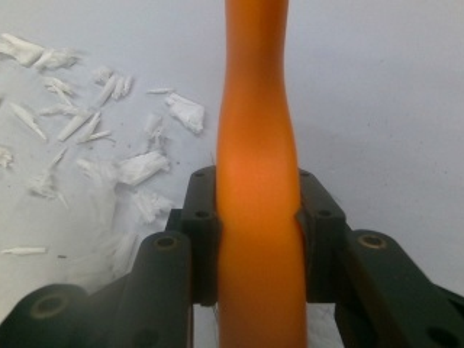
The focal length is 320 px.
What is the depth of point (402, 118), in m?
0.184
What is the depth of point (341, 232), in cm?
7.5
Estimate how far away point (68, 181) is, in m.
0.194
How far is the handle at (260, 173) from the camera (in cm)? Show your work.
True span ≈ 2.3 cm
Opposite edges: (216, 175), (297, 173)
Span in pixels = √((297 - 216)² + (175 - 173)²) = 81 px
Depth = focal length × true span / span in pixels = 320 × 2.3 / 81 = 9.1 cm
